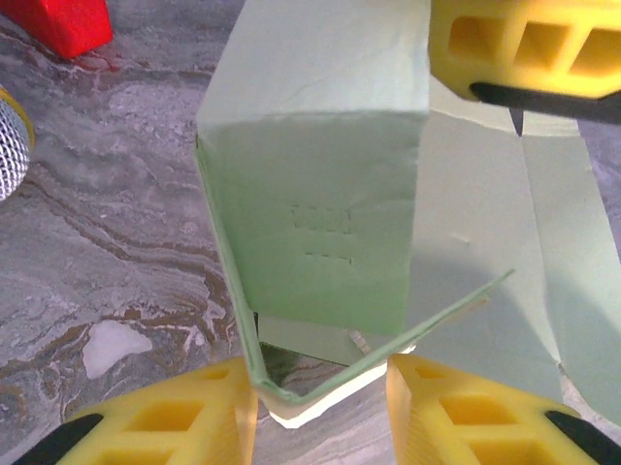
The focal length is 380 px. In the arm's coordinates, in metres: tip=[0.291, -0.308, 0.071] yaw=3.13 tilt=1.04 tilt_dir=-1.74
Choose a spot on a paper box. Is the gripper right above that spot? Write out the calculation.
Paper box: pixel (320, 214)
Going straight down, the gripper lands at: (320, 376)
Error right in the picture: about -0.011 m
Error up in the picture: about 0.018 m
Picture right, in the arm's axes = (cos(yaw), sin(yaw)) = (cos(3.13), sin(3.13)) = (-1.000, 0.012)
Picture up, in the arm's axes = (-sin(yaw), cos(yaw)) = (-0.012, -1.000)
Move = error right * picture right + error up * picture up = -0.011 * (-1.000, 0.012) + 0.018 * (-0.012, -1.000) = (0.011, -0.018) m
Target = tip + move = (0.291, -0.308) + (0.011, -0.018) = (0.302, -0.326) m
Length of the move = sqrt(0.011^2 + (-0.018)^2) = 0.021 m
Lined up (within 0.02 m)? 0.021 >= 0.02, so no
